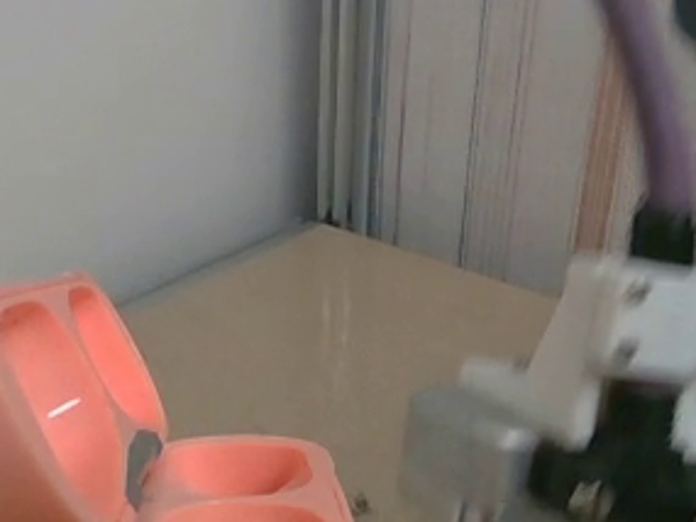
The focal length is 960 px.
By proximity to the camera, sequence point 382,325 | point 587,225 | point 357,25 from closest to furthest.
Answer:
point 382,325 < point 587,225 < point 357,25

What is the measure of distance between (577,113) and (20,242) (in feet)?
1.532

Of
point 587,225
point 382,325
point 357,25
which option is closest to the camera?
point 382,325

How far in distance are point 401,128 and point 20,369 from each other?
855 mm

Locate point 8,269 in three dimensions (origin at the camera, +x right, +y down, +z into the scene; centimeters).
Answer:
(-27.7, 0.7, 75.1)

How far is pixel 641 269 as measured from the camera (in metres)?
0.145

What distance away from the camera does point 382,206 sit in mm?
955

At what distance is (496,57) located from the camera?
83.6 centimetres

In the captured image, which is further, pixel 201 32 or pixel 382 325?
pixel 201 32

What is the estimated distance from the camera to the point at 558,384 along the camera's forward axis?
0.508ft

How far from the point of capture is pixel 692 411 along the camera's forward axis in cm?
15.4

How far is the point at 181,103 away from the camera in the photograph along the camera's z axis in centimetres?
85.4

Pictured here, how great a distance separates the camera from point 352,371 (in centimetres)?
67.7

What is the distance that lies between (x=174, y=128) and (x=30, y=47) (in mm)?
175

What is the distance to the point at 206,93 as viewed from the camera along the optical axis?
87.4 centimetres

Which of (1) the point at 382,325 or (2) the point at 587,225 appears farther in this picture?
(2) the point at 587,225

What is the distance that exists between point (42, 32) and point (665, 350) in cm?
66.0

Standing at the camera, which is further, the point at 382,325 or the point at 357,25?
the point at 357,25

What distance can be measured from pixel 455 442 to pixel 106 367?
3.44 inches

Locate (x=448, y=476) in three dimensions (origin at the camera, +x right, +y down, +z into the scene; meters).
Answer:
(0.017, 0.038, 0.168)

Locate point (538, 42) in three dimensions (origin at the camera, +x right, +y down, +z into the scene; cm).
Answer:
(15.3, -17.8, 81.0)

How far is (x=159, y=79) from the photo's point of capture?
823 millimetres

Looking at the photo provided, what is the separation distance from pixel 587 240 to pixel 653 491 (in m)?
0.706
